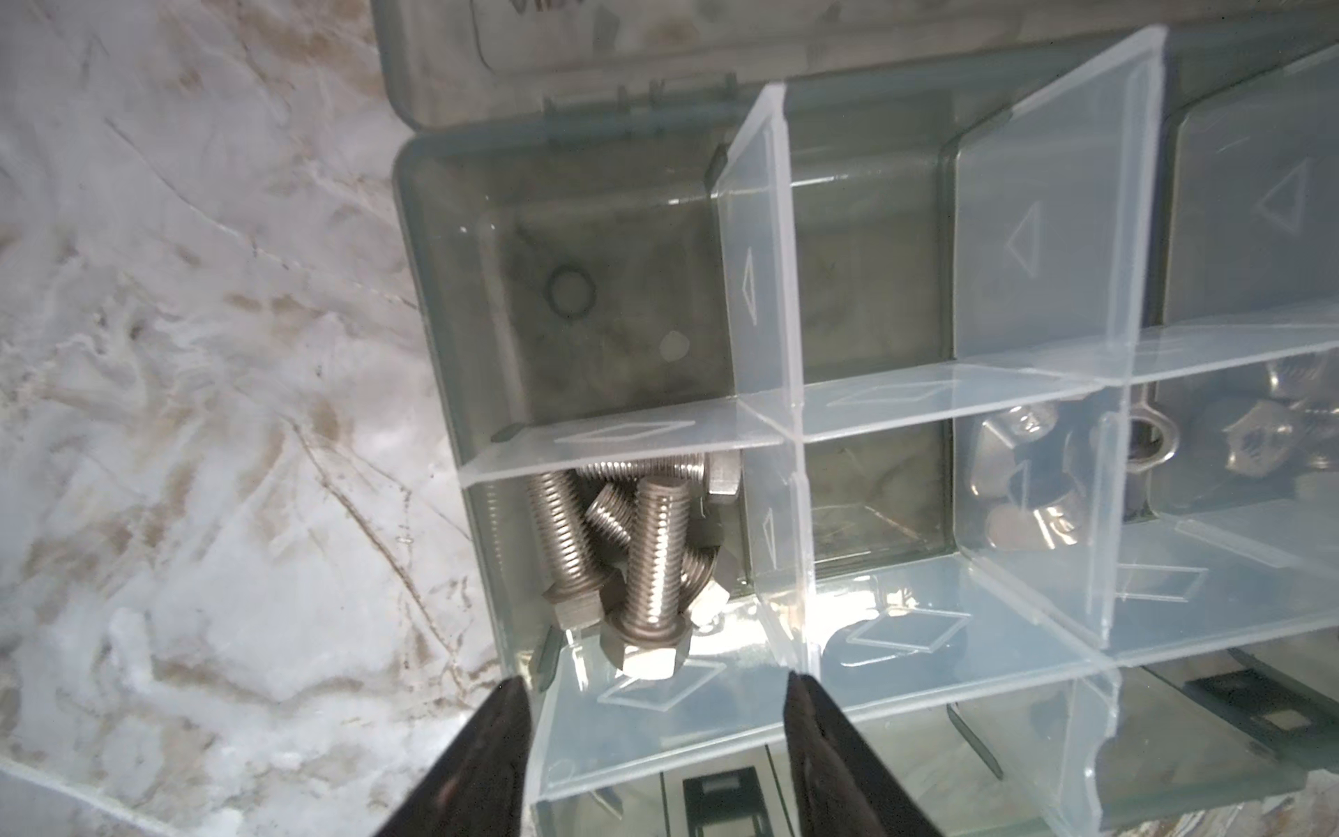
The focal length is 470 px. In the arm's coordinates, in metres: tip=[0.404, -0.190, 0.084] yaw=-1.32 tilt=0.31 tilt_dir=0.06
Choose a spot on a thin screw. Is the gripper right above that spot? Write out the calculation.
Thin screw: at (653, 623)
Spot straight below the gripper: (647, 600)
Error right in the picture ≈ 0.001 m
Error up in the picture ≈ -0.007 m
Picture right, in the arm's axes = (cos(yaw), sin(yaw)) = (cos(-1.32), sin(-1.32)) = (0.248, -0.969)
Picture up, in the arm's axes = (-sin(yaw), cos(yaw)) = (0.969, 0.248)
Move = error right * picture right + error up * picture up = 0.001 * (0.248, -0.969) + (-0.007) * (0.969, 0.248) = (-0.007, -0.003) m
Goal = tip + move = (0.404, -0.190) + (-0.007, -0.003) = (0.397, -0.193) m
Length of the move = sqrt((-0.007)^2 + (-0.003)^2) = 0.008 m
Lined up (within 0.02 m)? 0.008 < 0.02, so yes
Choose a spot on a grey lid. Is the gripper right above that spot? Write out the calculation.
Grey lid: at (476, 59)
Spot straight below the gripper: (647, 600)
Error right in the picture ≈ -0.048 m
Error up in the picture ≈ 0.144 m
Picture right, in the arm's axes = (cos(yaw), sin(yaw)) = (cos(-1.32), sin(-1.32)) = (0.248, -0.969)
Picture up, in the arm's axes = (-sin(yaw), cos(yaw)) = (0.969, 0.248)
Move = error right * picture right + error up * picture up = -0.048 * (0.248, -0.969) + 0.144 * (0.969, 0.248) = (0.128, 0.082) m
Goal = tip + move = (0.404, -0.190) + (0.128, 0.082) = (0.532, -0.108) m
Length of the move = sqrt(0.128^2 + 0.082^2) = 0.152 m
Lined up (within 0.02 m)? 0.152 >= 0.02, so no
